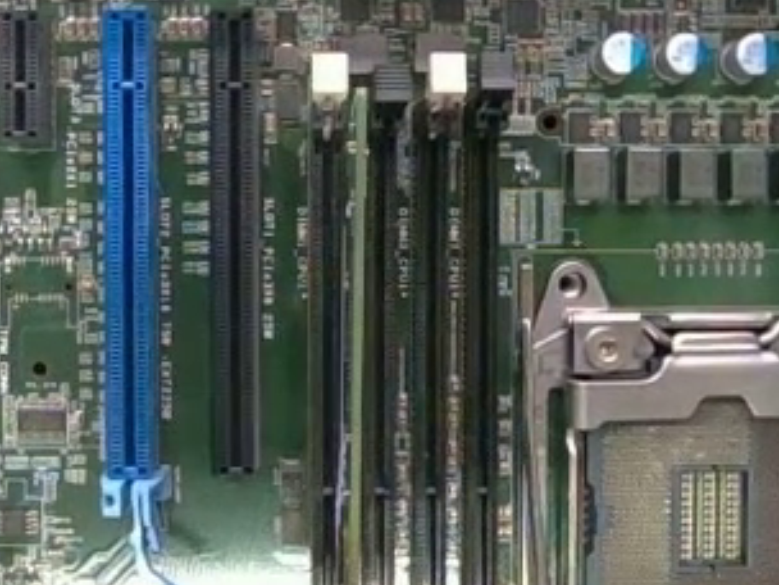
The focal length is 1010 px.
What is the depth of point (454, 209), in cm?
20.2
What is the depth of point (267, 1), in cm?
20.2
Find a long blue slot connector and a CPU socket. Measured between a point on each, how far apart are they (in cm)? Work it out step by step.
Long blue slot connector: at (129, 29), depth ≈ 19.5 cm
CPU socket: at (708, 501), depth ≈ 20.2 cm
Difference across the image ≈ 14.8 cm
Depth difference = 20.2 - 19.5 = 0.7 cm
Total distance = √(difference across the image² + depth difference²) = √(14.8² + 0.7²) = 14.8 cm
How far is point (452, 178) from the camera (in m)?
0.201
